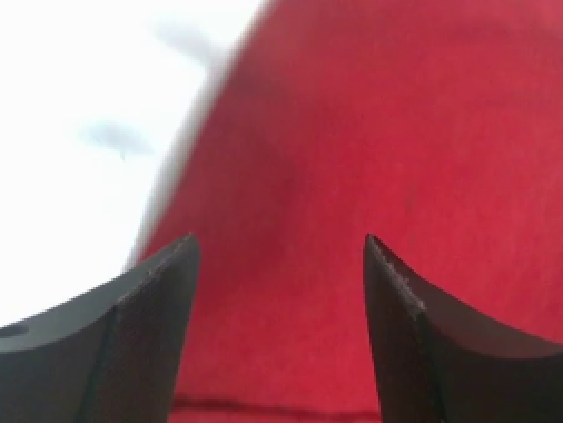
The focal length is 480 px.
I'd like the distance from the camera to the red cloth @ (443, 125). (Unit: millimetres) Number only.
219
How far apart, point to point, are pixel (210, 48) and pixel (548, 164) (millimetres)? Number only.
210
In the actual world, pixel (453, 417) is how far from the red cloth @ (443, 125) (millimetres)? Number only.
177
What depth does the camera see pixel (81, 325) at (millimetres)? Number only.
82
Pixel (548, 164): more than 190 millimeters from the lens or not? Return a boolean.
true
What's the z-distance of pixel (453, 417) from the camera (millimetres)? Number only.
64
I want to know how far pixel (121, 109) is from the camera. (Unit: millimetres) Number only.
156
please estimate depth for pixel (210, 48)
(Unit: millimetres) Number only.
159
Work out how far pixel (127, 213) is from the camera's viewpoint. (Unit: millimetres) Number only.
172
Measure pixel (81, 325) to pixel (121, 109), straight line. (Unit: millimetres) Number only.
93
